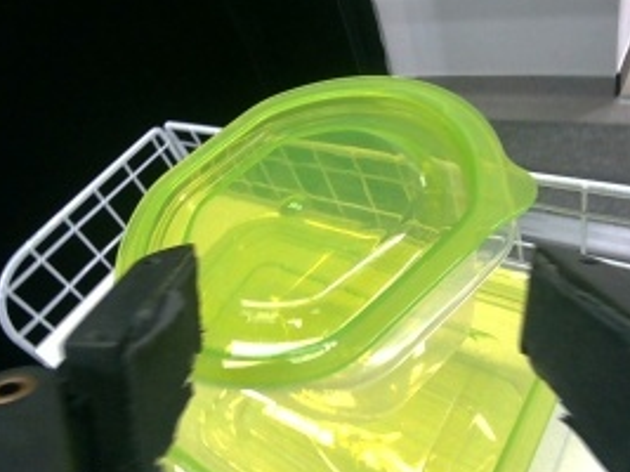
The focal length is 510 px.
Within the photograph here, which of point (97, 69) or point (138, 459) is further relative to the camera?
point (97, 69)

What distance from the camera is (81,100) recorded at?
1.122 m

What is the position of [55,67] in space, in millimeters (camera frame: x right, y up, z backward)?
(-537, 349, -1068)

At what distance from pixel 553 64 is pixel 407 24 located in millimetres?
505

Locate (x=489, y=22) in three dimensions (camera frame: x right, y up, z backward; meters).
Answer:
(0.552, 0.674, -1.628)

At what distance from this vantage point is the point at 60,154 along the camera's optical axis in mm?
1119

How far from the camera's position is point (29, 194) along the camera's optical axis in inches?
42.92

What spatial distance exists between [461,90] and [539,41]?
30.0 centimetres

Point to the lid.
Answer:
(338,225)

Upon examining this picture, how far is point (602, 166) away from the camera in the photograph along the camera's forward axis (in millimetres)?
1391

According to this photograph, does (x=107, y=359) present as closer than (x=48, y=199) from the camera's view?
Yes

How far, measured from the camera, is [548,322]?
90mm

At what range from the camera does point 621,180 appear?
133.8 centimetres

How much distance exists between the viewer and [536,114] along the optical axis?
1.614 m

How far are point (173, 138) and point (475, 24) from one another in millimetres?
1574

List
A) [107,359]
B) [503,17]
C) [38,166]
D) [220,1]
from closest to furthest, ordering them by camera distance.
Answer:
[107,359] < [38,166] < [220,1] < [503,17]

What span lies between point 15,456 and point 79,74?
1210 mm

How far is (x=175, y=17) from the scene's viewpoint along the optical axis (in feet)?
4.066
